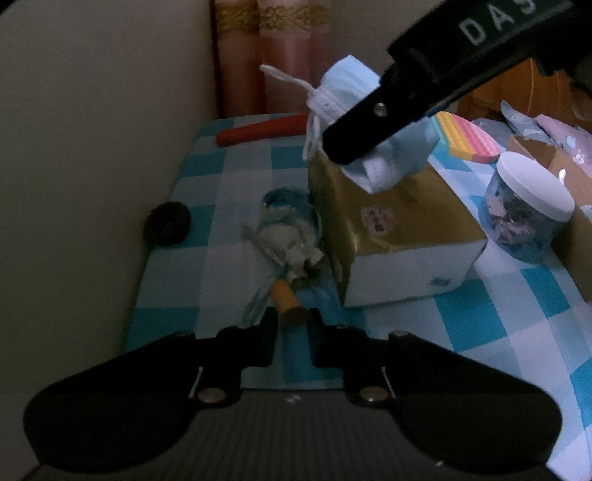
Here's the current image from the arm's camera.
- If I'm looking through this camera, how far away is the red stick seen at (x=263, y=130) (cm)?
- The z-distance from the camera to the red stick seen at (x=263, y=130) is 34.6 cm.
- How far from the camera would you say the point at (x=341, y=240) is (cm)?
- The camera's distance to the point at (x=341, y=240) comes out to 15.4 cm.
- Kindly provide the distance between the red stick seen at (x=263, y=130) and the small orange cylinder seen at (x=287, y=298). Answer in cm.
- The red stick seen at (x=263, y=130) and the small orange cylinder seen at (x=287, y=298) sit about 26.2 cm from each other.
